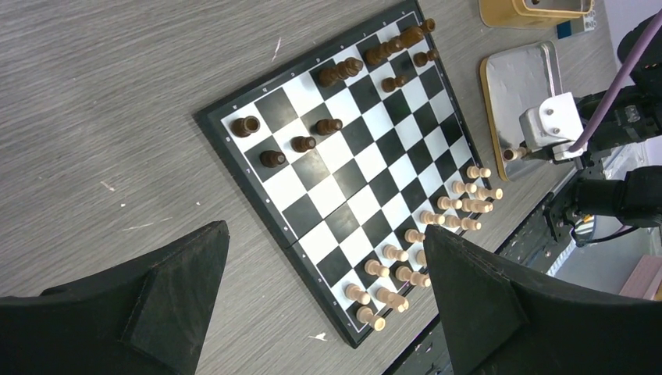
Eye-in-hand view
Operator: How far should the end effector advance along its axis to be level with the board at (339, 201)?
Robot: I'd say 12.7 centimetres.
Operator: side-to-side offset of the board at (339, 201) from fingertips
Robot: Just about 1.2 centimetres right.
